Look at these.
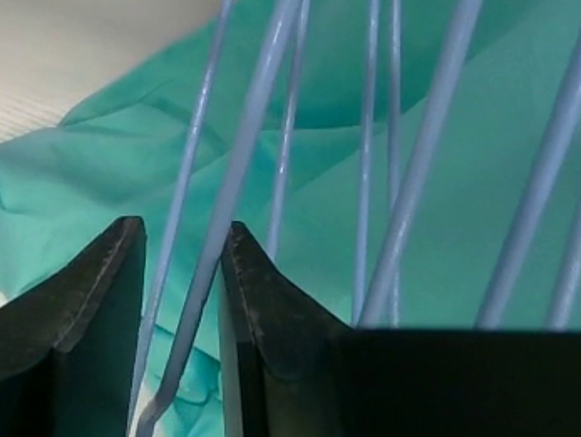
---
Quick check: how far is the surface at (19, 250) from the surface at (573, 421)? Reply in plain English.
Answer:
Between the surface at (19, 250) and the surface at (573, 421), the distance is 13.2 in.
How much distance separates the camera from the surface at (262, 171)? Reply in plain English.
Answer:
The range from the camera to the surface at (262, 171) is 15.4 in.
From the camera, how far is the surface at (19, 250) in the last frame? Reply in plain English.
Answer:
The distance between the lens and the surface at (19, 250) in the last frame is 13.0 in.
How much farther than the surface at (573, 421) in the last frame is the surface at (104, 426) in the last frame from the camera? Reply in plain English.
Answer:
Subtracting the depth of the surface at (573, 421) in the last frame from that of the surface at (104, 426) in the last frame gives 3.1 in.
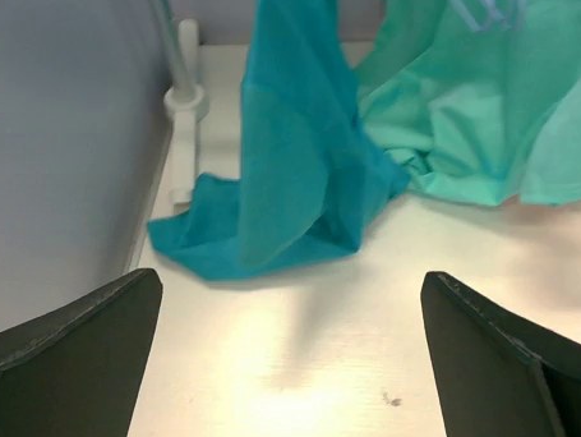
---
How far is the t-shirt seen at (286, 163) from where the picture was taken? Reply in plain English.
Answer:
The t-shirt seen at (286, 163) sits 15.0 in from the camera.
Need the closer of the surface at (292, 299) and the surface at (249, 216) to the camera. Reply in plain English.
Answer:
Between the surface at (292, 299) and the surface at (249, 216), the lens is nearest to the surface at (249, 216).
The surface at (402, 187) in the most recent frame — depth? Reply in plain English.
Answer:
The estimated depth of the surface at (402, 187) in the most recent frame from the camera is 23.2 in.
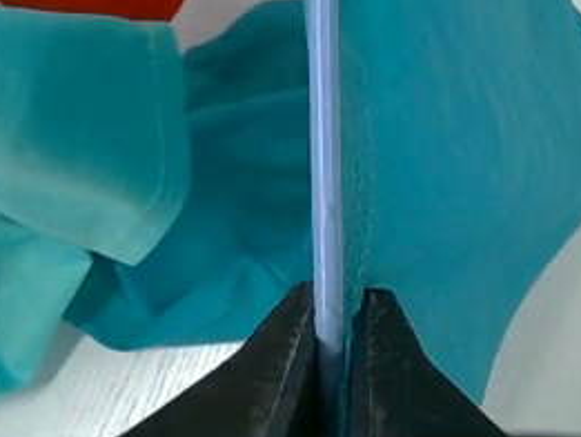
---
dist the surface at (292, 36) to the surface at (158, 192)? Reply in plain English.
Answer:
The vector from the surface at (292, 36) to the surface at (158, 192) has a length of 7.3 in.
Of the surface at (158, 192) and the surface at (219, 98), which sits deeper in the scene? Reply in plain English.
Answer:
As for the surface at (158, 192) and the surface at (219, 98), the farther away is the surface at (219, 98).
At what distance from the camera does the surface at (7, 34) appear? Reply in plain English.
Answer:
The picture puts the surface at (7, 34) at a depth of 10.9 in.
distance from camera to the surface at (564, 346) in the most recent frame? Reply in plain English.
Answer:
The picture puts the surface at (564, 346) in the most recent frame at a depth of 17.8 in.
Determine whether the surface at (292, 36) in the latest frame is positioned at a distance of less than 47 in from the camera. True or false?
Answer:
True.
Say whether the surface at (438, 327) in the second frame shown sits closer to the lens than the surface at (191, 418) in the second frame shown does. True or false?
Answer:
True.
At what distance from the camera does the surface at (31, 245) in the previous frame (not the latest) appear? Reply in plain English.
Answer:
The picture puts the surface at (31, 245) in the previous frame (not the latest) at a depth of 17.1 in.
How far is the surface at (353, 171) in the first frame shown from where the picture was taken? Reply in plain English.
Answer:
The depth of the surface at (353, 171) in the first frame shown is 12.6 in.
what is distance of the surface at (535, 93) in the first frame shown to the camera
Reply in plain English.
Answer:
The camera depth at the surface at (535, 93) in the first frame shown is 8.8 in.
